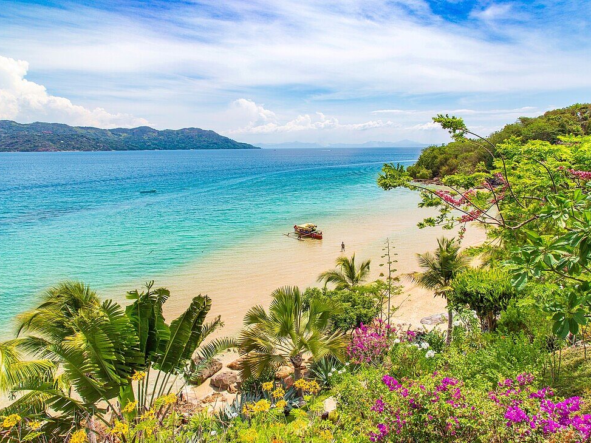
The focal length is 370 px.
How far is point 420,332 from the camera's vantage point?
12061 millimetres

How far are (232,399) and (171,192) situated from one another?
53.6 meters

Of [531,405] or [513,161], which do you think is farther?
[513,161]

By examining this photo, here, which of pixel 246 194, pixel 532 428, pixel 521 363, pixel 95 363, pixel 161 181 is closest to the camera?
pixel 532 428

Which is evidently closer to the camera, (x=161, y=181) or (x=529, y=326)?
(x=529, y=326)

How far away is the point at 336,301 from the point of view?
37.8 ft

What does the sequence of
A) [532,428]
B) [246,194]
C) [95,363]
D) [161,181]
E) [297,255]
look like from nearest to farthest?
[532,428], [95,363], [297,255], [246,194], [161,181]

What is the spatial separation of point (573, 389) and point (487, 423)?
2793 millimetres

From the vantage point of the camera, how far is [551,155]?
7.82m

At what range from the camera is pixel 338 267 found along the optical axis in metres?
21.8

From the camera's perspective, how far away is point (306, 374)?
10.9 m

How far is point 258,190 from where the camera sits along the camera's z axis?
6143 centimetres

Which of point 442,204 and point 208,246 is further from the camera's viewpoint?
point 208,246

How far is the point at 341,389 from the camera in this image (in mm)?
5876

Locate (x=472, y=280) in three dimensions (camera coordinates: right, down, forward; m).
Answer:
(4.81, 1.61, 9.88)

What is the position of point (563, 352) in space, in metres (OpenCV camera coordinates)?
(5.57, 2.72, 7.52)

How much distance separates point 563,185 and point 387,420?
5718 mm

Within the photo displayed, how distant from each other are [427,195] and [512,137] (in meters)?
4.96

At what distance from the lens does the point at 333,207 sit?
145 feet

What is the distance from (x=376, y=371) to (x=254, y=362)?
390cm

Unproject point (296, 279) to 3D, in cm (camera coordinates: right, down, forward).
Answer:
(8, 332, 2121)

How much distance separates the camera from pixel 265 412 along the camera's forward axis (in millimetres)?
4687

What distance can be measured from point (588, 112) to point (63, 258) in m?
64.4
